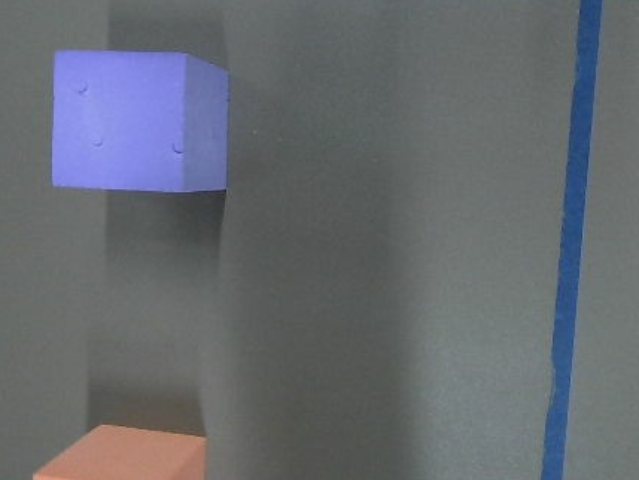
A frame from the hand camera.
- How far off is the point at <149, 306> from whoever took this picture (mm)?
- 372 millimeters
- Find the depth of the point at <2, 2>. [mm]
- 369 millimeters
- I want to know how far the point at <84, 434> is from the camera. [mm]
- 386 millimeters
